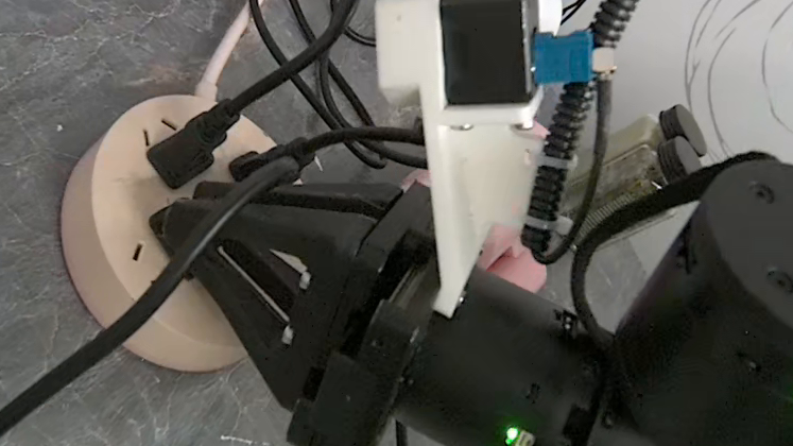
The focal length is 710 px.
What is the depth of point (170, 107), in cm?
30.5
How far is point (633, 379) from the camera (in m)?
0.197
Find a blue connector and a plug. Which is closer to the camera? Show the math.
Blue connector: at (563, 57), depth ≈ 20.6 cm
Plug: at (180, 154), depth ≈ 28.4 cm
Depths: 20.6 < 28.4
Answer: blue connector
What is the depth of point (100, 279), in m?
0.265
